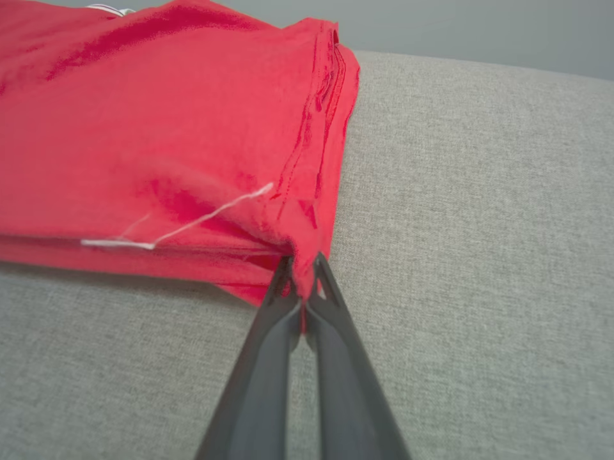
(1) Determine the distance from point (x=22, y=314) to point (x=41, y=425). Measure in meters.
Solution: approximately 0.049 m
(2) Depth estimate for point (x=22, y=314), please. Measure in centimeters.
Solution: approximately 13.0 cm
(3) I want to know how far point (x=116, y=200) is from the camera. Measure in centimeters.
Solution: approximately 14.3 cm
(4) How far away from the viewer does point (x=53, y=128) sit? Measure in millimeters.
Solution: approximately 174 mm
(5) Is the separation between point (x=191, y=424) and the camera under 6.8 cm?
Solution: no
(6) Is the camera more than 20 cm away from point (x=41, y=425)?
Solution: no
